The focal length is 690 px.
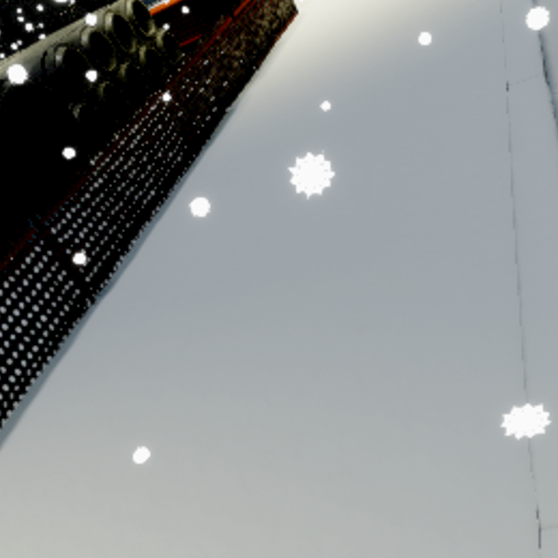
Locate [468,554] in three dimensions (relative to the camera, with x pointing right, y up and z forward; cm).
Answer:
(80, -117, 280)

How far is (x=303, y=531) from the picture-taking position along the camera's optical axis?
3291 mm

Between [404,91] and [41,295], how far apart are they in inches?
180

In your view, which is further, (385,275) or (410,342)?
(385,275)

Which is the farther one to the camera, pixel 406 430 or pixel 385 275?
pixel 385 275

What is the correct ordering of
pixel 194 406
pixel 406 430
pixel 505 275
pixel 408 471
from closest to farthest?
pixel 408 471, pixel 406 430, pixel 505 275, pixel 194 406

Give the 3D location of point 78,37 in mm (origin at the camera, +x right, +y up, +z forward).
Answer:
(-3827, 4530, 13542)

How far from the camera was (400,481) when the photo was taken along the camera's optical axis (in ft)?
10.8

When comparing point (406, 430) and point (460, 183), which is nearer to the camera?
point (406, 430)

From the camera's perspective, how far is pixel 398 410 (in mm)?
3722

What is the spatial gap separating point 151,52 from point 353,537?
14454mm

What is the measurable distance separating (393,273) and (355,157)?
7.77 ft

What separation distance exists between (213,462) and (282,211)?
319 centimetres

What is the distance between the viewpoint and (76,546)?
3.92m

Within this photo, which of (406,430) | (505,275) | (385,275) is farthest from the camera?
(385,275)

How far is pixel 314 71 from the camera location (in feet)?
34.0

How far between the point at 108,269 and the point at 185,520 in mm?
3998

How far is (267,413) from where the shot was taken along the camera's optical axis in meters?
4.19

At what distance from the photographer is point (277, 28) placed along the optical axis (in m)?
13.4

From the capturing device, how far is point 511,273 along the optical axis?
4.31 meters

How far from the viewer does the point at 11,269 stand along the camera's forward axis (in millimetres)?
5988

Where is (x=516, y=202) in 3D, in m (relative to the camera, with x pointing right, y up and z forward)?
(1.67, 0.51, 4.90)

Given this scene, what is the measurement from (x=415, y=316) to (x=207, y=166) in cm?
516
